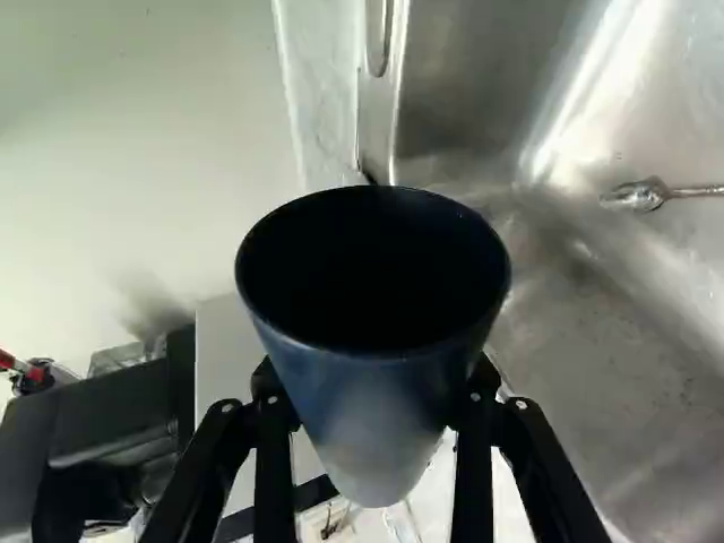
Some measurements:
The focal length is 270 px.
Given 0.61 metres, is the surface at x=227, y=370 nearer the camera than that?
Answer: Yes
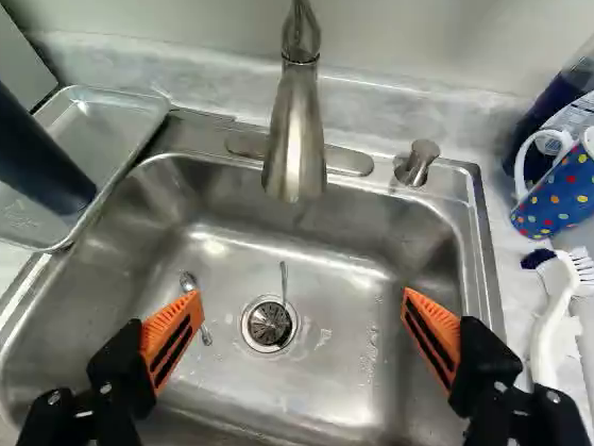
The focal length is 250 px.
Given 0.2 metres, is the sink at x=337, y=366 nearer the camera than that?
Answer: No
